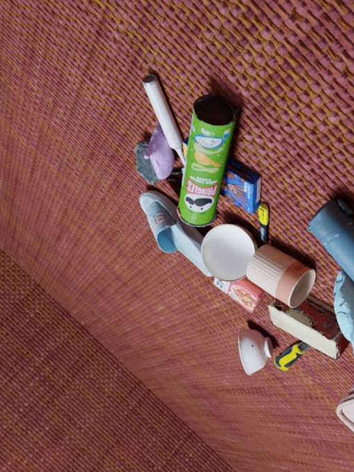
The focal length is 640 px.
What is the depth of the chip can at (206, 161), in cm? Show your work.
Edges: (217, 95), (196, 227)
Real span parallel to the image plane ≈ 21.9 cm
Span in the image = √((217 - 196)² + (227 - 95)²) = 134 px
Distance from the camera = focal length · real span / span in the image = 640 · 21.9 / 134 = 104.6 cm
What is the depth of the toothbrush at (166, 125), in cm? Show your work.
Edges: (147, 74), (184, 166)
Real span parallel to the image plane ≈ 17.5 cm
Span in the image = √((184 - 147)² + (166 - 74)²) = 99 px
Distance from the camera = focal length · real span / span in the image = 640 · 17.5 / 99 = 113.1 cm
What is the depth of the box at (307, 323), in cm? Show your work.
Edges: (271, 300), (347, 344)
Real span parallel to the image plane ≈ 17.5 cm
Span in the image = √((347 - 271)² + (344 - 300)²) = 88 px
Distance from the camera = focal length · real span / span in the image = 640 · 17.5 / 88 = 127.3 cm
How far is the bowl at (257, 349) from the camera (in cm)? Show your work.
Edges: (250, 328), (250, 375)
Real span parallel to the image plane ≈ 11.5 cm
Span in the image = 375 - 328 = 47 px
Distance from the camera = focal length · real span / span in the image = 640 · 11.5 / 47 = 156.6 cm
